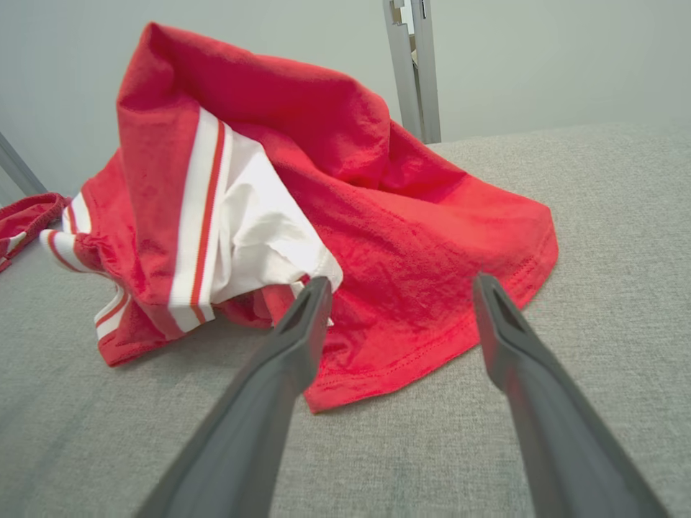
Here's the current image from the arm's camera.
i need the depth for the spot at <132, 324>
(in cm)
About 22.4 cm.
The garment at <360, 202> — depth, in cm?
About 19.4 cm.
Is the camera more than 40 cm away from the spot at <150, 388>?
Nope.
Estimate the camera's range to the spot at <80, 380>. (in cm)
About 25.5 cm.
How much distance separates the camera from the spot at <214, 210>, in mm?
About 182 mm.
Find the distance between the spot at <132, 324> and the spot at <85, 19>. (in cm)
About 78.6 cm.
